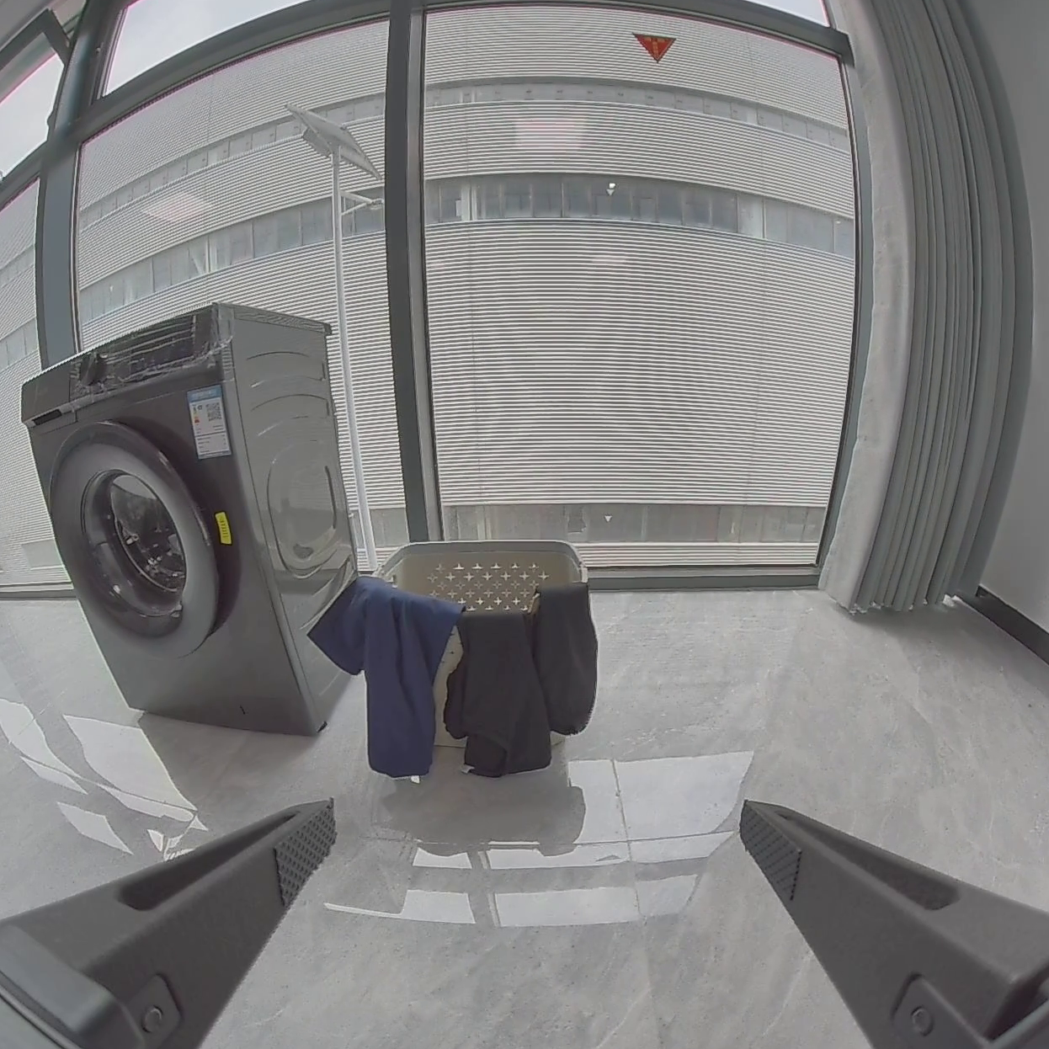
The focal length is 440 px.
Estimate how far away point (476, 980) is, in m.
0.45
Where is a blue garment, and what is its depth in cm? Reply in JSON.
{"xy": [387, 634], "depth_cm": 66.5}
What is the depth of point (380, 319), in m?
1.15
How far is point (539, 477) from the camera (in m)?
1.40
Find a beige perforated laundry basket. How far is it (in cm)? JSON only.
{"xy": [483, 575], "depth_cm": 93.1}
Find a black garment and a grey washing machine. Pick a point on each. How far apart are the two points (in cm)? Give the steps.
Black garment: at (561, 638), depth: about 67.5 cm
Grey washing machine: at (185, 445), depth: about 57.7 cm
Gap across the image: about 67.7 cm
Depth gap = 67.5 - 57.7 = 9.8 cm
Straight-line distance = sqrt(gap across the image^2 + depth gap^2) = sqrt(67.7^2 + 9.8^2) = 68.4 cm
